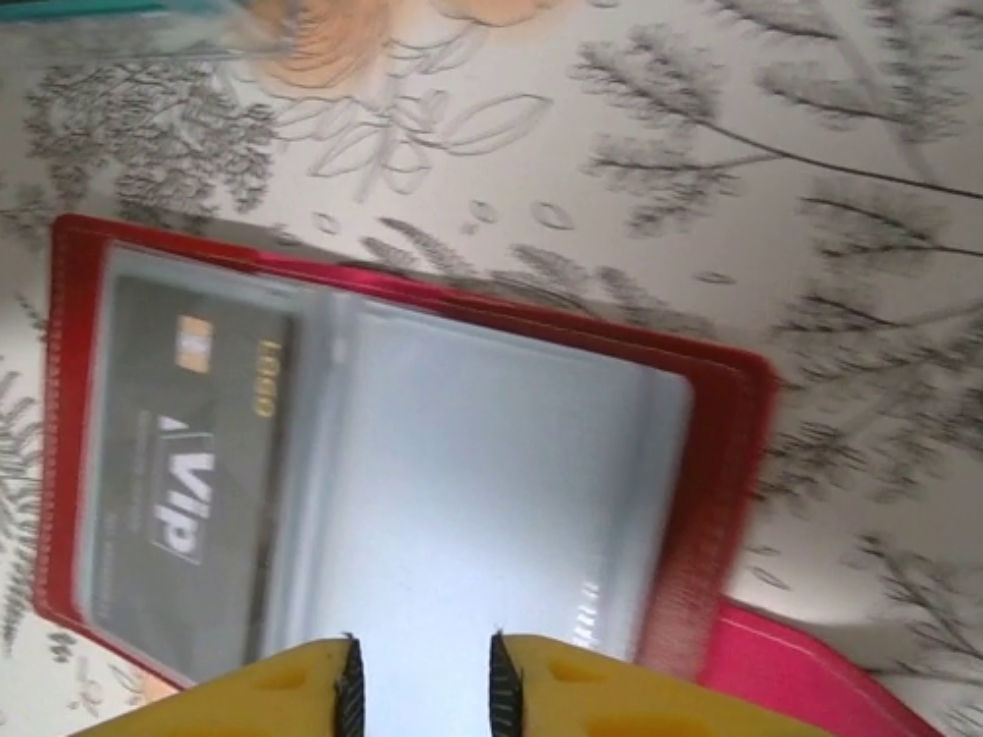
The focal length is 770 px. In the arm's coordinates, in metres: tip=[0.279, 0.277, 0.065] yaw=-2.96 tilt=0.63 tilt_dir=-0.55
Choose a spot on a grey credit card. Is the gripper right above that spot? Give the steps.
Grey credit card: pixel (179, 502)
Where the gripper would land: (544, 579)
Gap right in the picture ~ -0.084 m
Gap up in the picture ~ 0.006 m
Picture right, in the arm's axes = (cos(yaw), sin(yaw)) = (cos(-2.96), sin(-2.96)) = (-0.984, -0.181)
Picture up, in the arm's axes = (-sin(yaw), cos(yaw)) = (0.181, -0.984)
Move = gap right * picture right + gap up * picture up = -0.084 * (-0.984, -0.181) + 0.006 * (0.181, -0.984) = (0.084, 0.009) m
New position = tip + move = (0.279, 0.277) + (0.084, 0.009) = (0.363, 0.286) m
Length of the move = sqrt(0.084**2 + 0.009**2) = 0.084 m
Lined up (within 0.02 m)? 0.084 >= 0.02, so no
